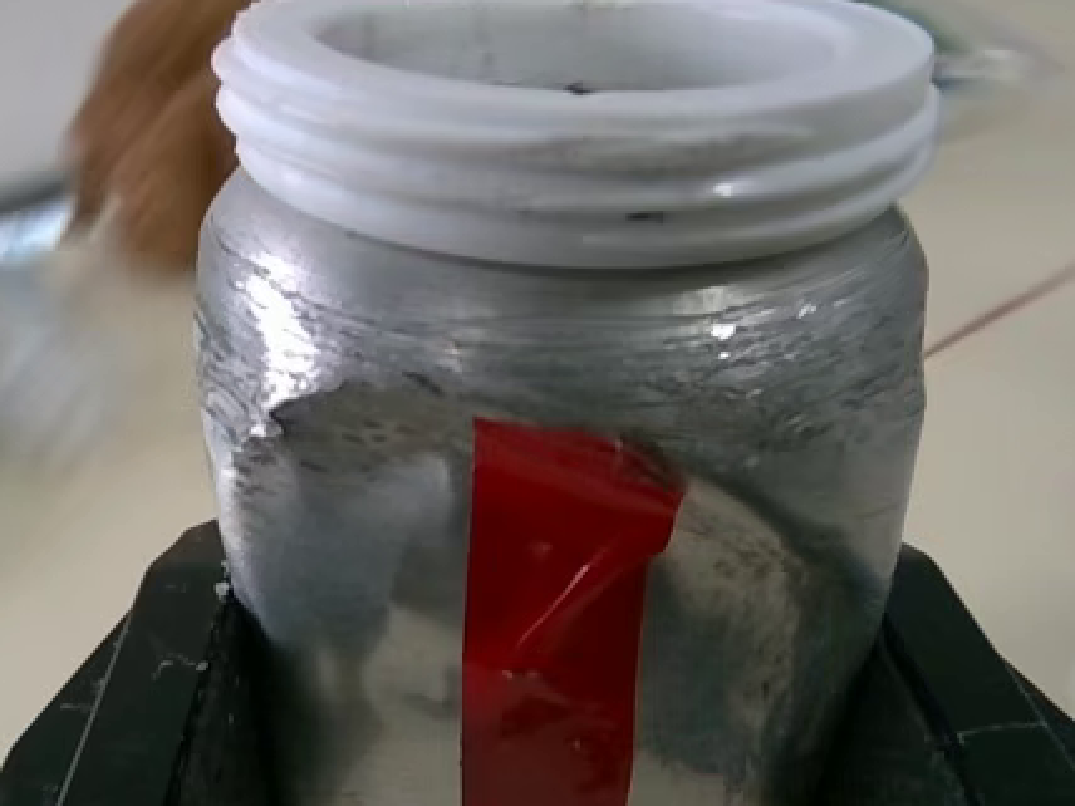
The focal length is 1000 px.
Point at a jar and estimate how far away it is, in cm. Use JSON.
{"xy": [561, 576], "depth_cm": 5.9}
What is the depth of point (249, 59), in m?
0.060
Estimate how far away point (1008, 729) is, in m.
0.062
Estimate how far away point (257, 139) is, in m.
0.060
